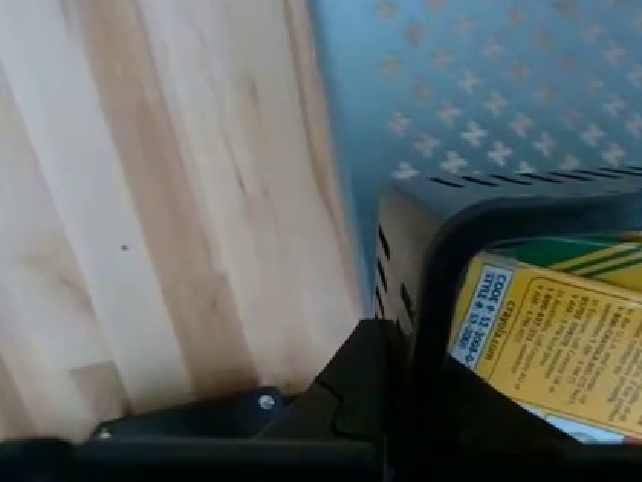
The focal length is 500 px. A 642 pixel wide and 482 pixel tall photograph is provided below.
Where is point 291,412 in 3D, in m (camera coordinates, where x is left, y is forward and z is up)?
(0.004, 0.066, -0.023)

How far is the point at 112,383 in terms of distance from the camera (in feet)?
1.104

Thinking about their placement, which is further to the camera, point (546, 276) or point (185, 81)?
point (185, 81)

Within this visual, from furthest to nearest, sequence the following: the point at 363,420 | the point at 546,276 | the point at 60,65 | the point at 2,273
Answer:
the point at 2,273
the point at 60,65
the point at 546,276
the point at 363,420

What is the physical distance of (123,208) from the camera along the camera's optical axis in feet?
1.001

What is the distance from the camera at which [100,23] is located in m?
0.276

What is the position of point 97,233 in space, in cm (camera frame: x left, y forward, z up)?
(13.7, 30.8, 0.5)

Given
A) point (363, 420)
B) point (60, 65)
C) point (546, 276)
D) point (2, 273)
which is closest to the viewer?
point (363, 420)

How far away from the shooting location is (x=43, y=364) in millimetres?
328

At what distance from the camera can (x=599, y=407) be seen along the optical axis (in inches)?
4.86

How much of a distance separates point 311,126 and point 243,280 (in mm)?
108

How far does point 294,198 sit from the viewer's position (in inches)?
12.40

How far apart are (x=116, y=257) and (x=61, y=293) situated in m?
0.042

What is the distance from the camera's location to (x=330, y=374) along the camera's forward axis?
0.077 meters

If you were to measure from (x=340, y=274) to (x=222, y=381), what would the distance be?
0.111 metres

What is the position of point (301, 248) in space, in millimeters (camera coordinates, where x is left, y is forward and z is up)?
(12, 325, -5)

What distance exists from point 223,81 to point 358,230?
12.2 centimetres

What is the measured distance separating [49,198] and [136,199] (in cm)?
5.0

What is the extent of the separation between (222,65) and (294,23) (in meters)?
0.047

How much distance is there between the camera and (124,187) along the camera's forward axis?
30.2 cm

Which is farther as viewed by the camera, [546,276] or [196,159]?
[196,159]

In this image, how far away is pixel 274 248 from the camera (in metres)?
0.323

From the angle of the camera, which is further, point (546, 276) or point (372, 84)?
point (372, 84)
